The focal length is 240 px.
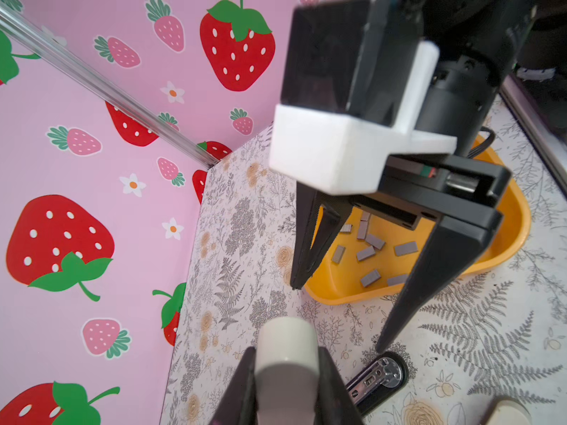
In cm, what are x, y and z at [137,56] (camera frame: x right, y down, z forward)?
(-35.5, -35.4, 60.1)

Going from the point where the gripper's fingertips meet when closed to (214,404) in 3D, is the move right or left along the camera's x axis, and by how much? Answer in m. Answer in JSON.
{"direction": "left", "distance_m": 0.126}

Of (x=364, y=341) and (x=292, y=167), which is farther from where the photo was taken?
(x=364, y=341)

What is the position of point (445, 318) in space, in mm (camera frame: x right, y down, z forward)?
(183, 112, 260)

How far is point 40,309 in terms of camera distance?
0.446m

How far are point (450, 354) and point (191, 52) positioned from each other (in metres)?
0.725

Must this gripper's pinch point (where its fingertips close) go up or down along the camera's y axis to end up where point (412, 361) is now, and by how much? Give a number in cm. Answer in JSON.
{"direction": "down", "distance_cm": 10.6}

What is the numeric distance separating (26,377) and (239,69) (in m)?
0.719

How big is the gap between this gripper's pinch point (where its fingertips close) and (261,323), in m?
0.362

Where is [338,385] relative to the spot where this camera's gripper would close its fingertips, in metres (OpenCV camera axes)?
(0.016, -0.006, -0.023)

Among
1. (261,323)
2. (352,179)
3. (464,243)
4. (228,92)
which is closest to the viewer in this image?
(352,179)

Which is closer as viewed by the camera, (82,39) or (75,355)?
(75,355)

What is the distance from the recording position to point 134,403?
0.500 m

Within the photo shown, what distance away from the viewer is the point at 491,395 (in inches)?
8.49

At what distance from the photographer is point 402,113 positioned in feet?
0.262

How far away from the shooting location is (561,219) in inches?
9.22

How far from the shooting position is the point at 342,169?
6.8 cm

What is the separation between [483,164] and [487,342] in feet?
0.732

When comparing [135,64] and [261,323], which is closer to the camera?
[261,323]

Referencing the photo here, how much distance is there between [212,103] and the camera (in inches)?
27.56

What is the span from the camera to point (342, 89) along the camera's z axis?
6.2cm

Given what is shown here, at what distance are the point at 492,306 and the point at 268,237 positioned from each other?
1.200 ft

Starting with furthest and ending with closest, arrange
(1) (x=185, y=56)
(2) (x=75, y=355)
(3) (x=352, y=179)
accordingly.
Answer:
1. (1) (x=185, y=56)
2. (2) (x=75, y=355)
3. (3) (x=352, y=179)

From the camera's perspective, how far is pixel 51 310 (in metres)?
0.455

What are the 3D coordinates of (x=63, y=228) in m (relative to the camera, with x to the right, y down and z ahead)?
(-0.465, 0.033, 0.511)

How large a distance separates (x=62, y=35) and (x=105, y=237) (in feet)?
1.448

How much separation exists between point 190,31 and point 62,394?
2.389 feet
